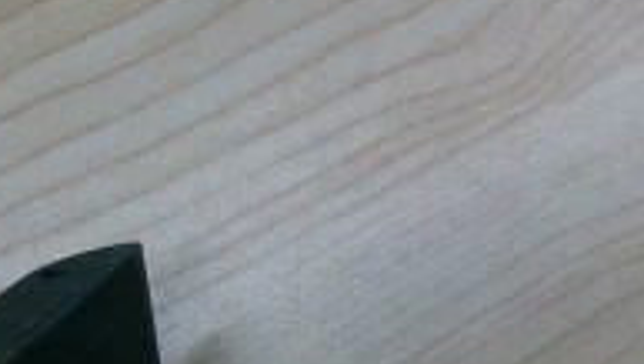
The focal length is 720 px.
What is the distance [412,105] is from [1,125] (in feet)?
0.21

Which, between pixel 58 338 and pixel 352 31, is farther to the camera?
pixel 352 31

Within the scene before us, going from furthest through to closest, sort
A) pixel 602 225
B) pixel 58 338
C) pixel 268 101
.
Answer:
pixel 268 101 > pixel 602 225 > pixel 58 338

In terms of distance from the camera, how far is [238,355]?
99mm

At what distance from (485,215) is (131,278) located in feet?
0.16

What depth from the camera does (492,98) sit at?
0.11 metres

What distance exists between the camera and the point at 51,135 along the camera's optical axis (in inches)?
4.84

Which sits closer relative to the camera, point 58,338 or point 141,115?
point 58,338

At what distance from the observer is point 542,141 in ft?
0.36

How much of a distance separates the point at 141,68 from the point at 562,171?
2.76 inches

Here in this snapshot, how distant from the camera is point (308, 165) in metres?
0.11

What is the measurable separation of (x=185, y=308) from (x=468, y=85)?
0.182ft

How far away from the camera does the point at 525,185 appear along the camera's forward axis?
0.10 metres

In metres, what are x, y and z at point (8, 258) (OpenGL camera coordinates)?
(-0.045, -0.012, -0.112)

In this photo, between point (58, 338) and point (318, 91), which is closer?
point (58, 338)

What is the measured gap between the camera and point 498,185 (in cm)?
10.6

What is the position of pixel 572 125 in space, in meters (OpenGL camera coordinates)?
(0.039, 0.009, -0.110)

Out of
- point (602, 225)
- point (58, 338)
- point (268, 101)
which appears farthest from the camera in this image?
point (268, 101)

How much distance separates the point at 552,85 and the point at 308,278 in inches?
1.96

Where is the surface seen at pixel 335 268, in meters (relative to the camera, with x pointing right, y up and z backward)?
(0.002, -0.012, -0.103)

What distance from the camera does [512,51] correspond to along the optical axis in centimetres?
11.9

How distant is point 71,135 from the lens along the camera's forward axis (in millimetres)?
122

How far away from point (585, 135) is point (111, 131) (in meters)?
0.07
